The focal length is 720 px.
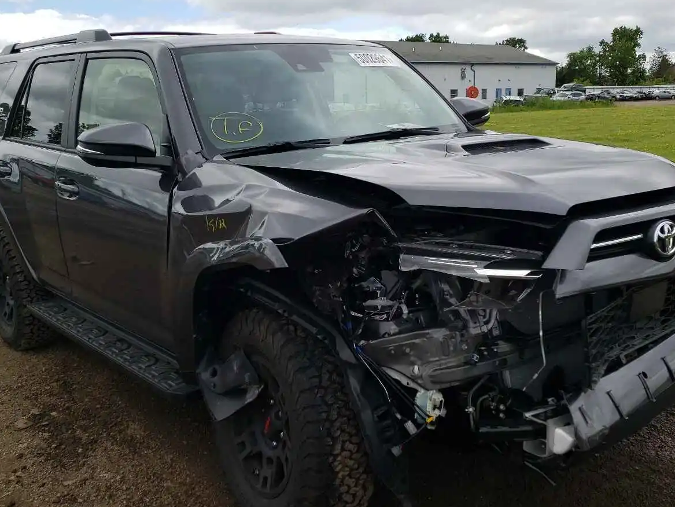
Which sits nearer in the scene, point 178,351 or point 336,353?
point 336,353

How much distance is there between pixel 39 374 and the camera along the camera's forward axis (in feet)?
15.8

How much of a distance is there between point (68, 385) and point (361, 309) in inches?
109

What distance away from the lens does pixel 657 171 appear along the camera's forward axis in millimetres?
2732

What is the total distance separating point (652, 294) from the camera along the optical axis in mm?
2743

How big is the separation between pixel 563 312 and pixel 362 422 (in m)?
0.79

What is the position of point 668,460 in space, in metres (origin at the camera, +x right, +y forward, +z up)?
(1.55, 3.34, -0.97)

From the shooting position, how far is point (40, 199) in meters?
4.31

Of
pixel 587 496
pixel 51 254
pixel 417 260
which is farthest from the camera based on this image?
pixel 51 254

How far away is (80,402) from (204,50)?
2.23 metres

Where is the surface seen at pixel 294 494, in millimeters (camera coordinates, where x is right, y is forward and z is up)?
(-159, 2648, -883)

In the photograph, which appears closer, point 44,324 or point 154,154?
point 154,154

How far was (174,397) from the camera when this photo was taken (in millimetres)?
3175

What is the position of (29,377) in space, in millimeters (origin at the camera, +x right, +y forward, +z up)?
(-2013, 4751, -811)

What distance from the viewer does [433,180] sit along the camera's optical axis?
244 cm

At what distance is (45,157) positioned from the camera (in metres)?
4.26

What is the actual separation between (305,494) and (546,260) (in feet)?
3.95

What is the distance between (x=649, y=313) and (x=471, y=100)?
2156mm

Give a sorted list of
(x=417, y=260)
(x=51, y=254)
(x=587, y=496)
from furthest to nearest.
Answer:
(x=51, y=254) → (x=587, y=496) → (x=417, y=260)

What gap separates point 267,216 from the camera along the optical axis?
2654mm

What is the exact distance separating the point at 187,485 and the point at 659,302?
7.30 feet

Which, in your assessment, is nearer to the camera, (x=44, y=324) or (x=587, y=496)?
(x=587, y=496)

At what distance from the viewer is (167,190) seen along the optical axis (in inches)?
125
